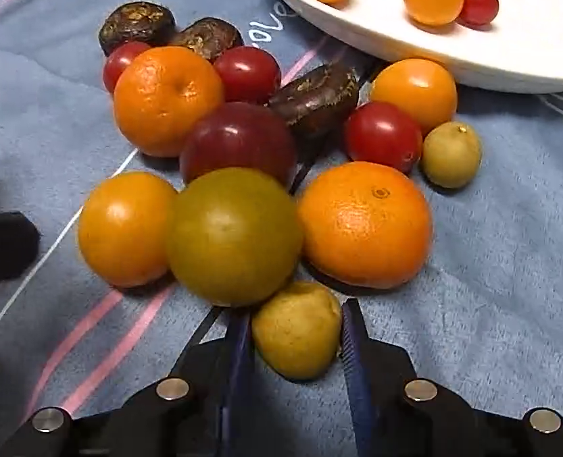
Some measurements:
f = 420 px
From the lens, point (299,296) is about 12 cm away.
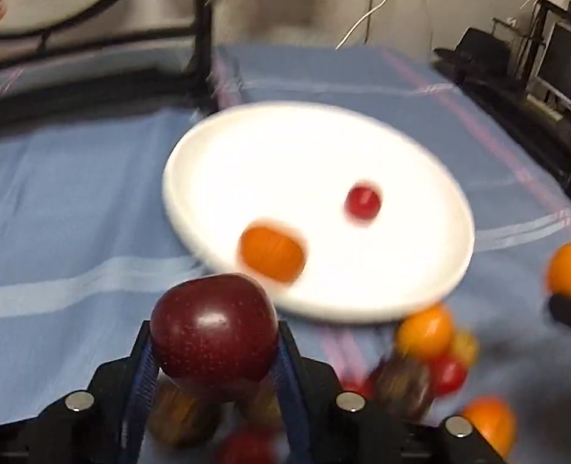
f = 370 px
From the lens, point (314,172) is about 35 cm away.
